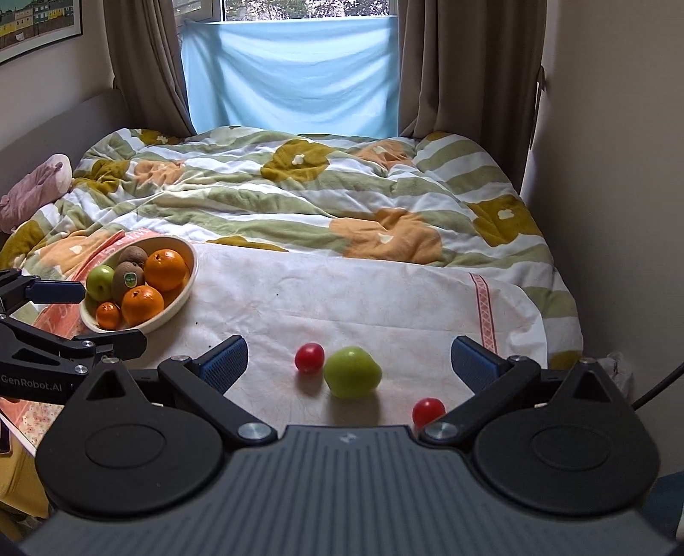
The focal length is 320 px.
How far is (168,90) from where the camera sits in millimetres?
1254

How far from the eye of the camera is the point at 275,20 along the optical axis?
110.9 centimetres

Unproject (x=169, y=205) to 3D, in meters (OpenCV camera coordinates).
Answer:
(-0.603, -0.210, 0.959)

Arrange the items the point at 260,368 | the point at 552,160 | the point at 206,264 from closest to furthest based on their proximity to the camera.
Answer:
the point at 260,368 → the point at 206,264 → the point at 552,160

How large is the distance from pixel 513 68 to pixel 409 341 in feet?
3.616

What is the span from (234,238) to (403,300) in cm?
56.8

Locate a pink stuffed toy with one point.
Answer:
(36,190)

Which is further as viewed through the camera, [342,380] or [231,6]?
[231,6]

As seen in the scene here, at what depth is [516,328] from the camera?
0.353 m

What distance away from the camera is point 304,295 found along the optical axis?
1.366 ft

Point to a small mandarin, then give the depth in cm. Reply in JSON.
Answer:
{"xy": [106, 315], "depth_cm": 33.4}

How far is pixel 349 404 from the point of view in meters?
0.303

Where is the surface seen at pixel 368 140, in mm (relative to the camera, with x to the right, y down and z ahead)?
(98, -547, 1301)

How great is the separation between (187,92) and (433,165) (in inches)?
51.81

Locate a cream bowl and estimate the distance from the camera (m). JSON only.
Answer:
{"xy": [188, 282], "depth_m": 0.383}

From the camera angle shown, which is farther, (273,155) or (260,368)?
(273,155)

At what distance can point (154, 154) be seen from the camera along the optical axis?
119.1cm

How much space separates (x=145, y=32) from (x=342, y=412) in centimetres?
179.0

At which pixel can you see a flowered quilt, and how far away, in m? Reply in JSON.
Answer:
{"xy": [299, 188], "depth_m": 0.969}

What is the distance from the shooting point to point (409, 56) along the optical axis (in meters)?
0.974

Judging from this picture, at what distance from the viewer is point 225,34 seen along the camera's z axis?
116.2cm

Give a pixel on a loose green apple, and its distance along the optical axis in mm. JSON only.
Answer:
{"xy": [352, 371], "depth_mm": 286}
